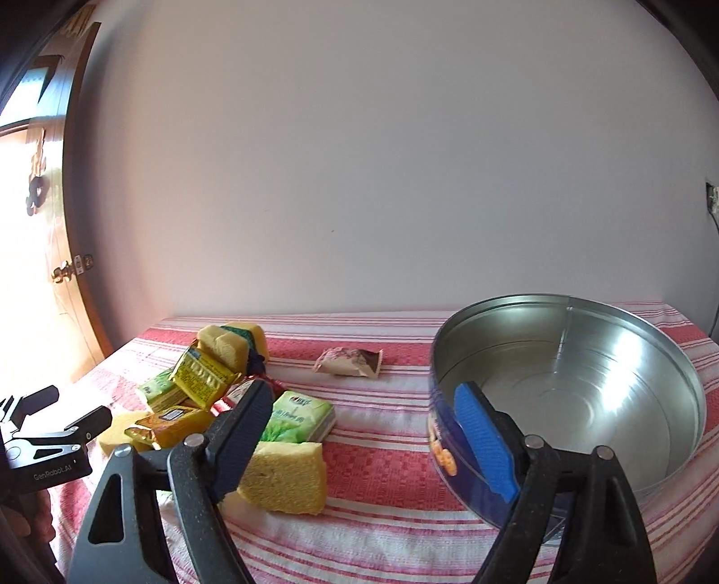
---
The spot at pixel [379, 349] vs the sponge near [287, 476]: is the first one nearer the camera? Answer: No.
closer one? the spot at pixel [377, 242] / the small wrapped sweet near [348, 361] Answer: small wrapped sweet near [348, 361]
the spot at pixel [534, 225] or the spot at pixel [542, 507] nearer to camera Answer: spot at pixel [542, 507]
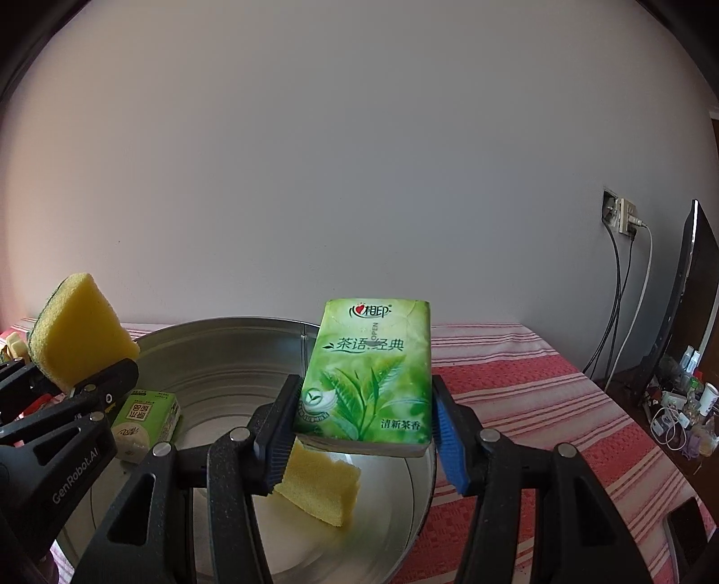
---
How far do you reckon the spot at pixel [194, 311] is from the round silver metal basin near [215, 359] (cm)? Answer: 16.4
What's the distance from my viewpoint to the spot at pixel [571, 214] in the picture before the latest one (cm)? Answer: 31.6
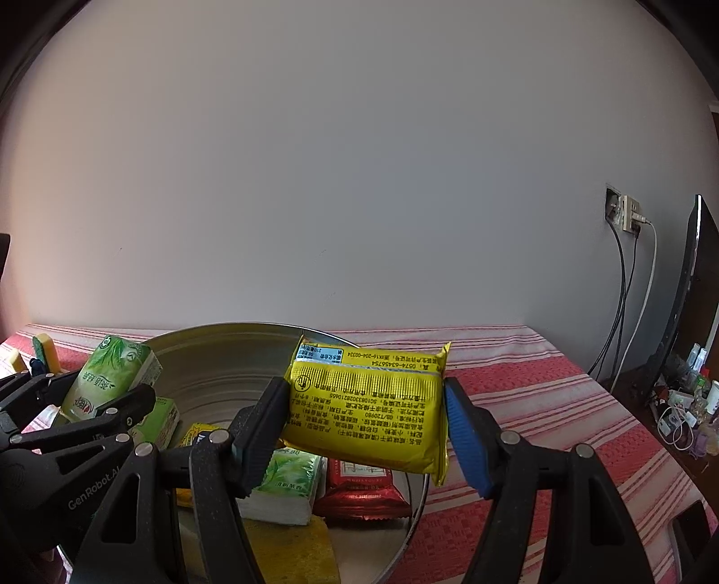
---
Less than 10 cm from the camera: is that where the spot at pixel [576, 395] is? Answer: No.
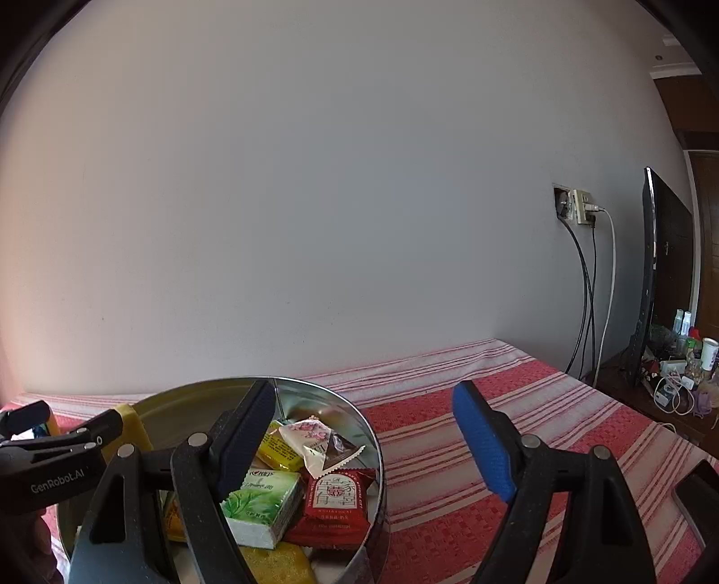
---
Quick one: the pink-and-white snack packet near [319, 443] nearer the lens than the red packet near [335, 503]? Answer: No.
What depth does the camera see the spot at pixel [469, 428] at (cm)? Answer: 9.0
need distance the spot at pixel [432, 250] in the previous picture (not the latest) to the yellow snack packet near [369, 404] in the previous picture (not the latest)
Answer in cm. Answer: 30.6
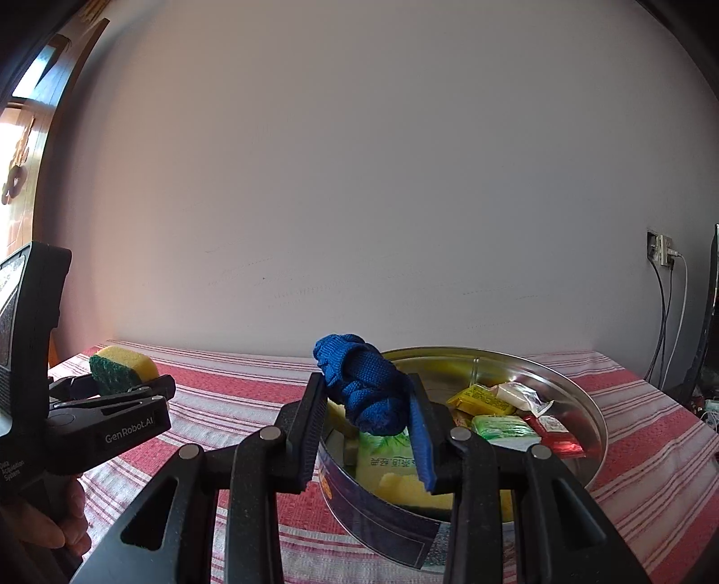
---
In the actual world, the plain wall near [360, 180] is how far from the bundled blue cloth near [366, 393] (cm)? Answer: 36.4
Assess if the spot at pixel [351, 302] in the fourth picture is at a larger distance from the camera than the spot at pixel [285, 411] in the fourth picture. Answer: Yes.
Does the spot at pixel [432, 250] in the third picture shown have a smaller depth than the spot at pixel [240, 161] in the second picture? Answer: No.
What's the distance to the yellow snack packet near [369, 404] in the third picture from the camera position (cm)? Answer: 9.9
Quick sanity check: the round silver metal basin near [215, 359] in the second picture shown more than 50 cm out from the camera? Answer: No.
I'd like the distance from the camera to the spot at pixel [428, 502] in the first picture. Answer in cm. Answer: 14.8
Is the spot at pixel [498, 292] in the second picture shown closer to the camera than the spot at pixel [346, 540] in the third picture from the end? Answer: No.
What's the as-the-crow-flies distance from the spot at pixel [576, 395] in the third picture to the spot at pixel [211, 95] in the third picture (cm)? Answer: 59.4
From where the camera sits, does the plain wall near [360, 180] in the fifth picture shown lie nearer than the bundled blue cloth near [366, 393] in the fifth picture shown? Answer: No.
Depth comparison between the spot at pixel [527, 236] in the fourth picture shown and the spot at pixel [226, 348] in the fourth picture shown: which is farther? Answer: spot at pixel [527, 236] in the fourth picture shown
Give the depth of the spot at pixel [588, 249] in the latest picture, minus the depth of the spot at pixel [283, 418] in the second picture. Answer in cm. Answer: 31.2
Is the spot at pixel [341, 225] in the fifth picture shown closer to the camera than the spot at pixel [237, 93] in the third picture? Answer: No.
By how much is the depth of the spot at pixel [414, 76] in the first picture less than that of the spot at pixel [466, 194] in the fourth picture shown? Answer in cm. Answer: 11.0
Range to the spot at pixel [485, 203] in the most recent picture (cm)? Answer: 39.0
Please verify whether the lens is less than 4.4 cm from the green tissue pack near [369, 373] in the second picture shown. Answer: No.
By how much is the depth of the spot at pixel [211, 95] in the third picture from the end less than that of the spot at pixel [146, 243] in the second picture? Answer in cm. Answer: 6.4
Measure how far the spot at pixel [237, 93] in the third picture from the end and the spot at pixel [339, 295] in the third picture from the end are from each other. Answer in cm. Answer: 31.8
